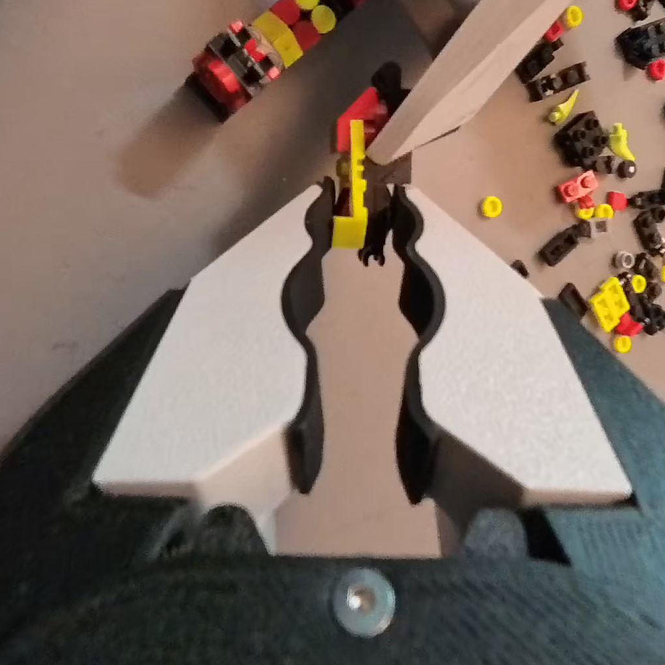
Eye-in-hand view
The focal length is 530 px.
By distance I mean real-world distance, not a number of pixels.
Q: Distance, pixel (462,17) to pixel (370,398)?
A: About 12.9 centimetres, straight-line.
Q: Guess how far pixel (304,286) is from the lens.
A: 10.2 centimetres.
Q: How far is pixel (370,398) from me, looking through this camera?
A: Approximately 19.6 centimetres.
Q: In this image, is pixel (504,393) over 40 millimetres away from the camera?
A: Yes
